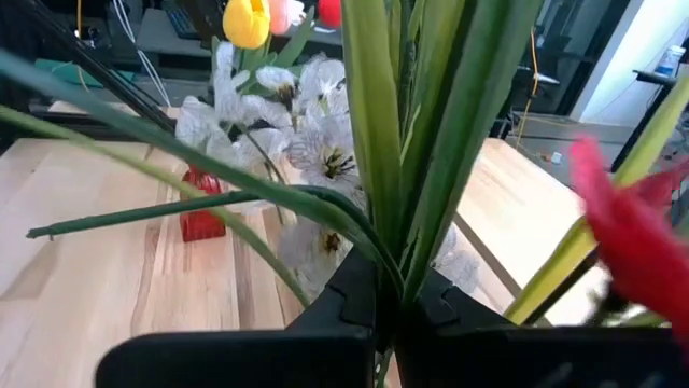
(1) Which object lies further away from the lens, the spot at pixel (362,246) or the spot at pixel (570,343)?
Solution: the spot at pixel (362,246)
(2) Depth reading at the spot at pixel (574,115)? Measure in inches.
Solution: 165.6 inches
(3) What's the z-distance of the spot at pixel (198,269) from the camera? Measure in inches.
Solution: 15.9 inches
